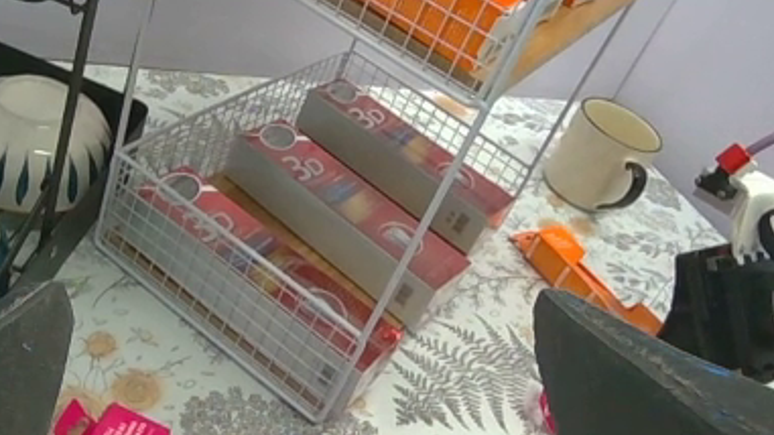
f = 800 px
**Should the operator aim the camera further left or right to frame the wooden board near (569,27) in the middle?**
Right.

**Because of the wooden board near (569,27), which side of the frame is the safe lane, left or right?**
Left.

